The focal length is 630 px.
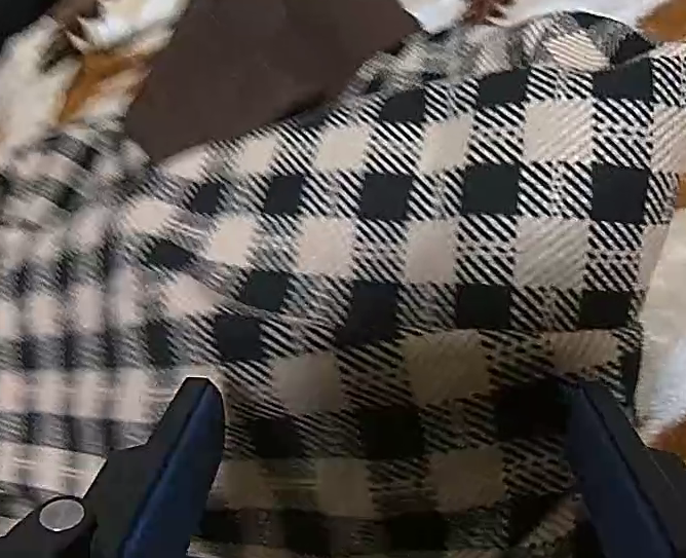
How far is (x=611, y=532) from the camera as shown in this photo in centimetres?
8.8

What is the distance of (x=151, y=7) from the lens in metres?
0.425

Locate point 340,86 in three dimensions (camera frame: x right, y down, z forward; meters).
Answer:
(-0.002, -0.087, 0.280)

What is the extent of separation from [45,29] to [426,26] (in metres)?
0.324

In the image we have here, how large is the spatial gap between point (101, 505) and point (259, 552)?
9.7 centimetres

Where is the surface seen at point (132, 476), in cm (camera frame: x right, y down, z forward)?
(-3.2, 3.0, 8.8)

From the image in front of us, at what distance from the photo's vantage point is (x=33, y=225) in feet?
1.057

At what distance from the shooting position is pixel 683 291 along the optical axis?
17.9 centimetres

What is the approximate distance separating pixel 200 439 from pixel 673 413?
0.429 feet

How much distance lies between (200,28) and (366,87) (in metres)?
0.136

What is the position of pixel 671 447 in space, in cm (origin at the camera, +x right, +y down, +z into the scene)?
(9.1, 4.9, 15.6)

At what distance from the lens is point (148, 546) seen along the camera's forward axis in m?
0.080

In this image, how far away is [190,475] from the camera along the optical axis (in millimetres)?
99

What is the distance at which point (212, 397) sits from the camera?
112mm

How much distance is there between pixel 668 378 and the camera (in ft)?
0.547

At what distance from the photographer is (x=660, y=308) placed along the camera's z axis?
0.180 metres
